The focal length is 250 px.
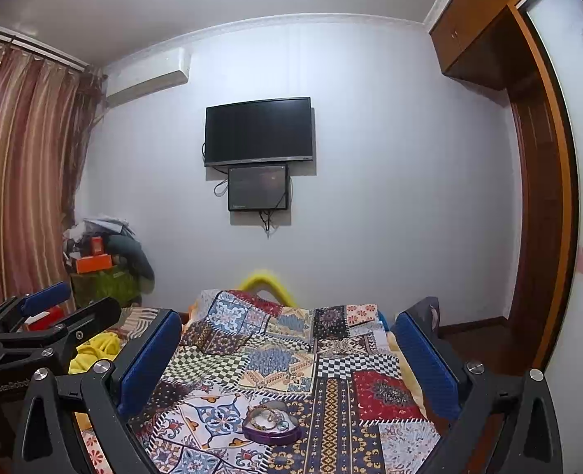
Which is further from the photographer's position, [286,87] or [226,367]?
[286,87]

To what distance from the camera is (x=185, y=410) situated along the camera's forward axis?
0.365 m

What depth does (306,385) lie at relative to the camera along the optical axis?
0.503 meters

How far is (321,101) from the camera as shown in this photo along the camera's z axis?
61.38 inches

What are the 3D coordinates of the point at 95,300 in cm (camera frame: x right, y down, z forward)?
(-138.6, 44.4, 136.4)

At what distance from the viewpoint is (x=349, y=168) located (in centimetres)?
159.2

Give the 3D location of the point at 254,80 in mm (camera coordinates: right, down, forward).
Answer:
(-261, -1133, 1582)

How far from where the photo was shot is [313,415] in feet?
1.318

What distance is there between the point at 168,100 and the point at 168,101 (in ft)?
0.038

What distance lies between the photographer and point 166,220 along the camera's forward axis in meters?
1.743

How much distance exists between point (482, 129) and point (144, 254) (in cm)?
286.7

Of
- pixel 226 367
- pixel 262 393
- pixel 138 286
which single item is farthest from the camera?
pixel 138 286

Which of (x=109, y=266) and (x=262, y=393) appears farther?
(x=109, y=266)

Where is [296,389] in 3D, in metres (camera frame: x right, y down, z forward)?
(0.014, 0.337, 0.492)

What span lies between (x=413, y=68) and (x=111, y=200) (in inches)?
105.18

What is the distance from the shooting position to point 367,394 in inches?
17.47

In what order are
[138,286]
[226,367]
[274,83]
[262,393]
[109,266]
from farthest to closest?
[138,286] > [274,83] > [109,266] > [226,367] > [262,393]

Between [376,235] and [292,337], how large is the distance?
3.387 ft

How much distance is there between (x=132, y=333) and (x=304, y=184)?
134.0 cm

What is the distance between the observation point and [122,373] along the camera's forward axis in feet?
0.243

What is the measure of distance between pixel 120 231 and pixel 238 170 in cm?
101.8

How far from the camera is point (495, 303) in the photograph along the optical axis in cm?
158.3

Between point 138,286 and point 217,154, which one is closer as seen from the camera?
point 217,154
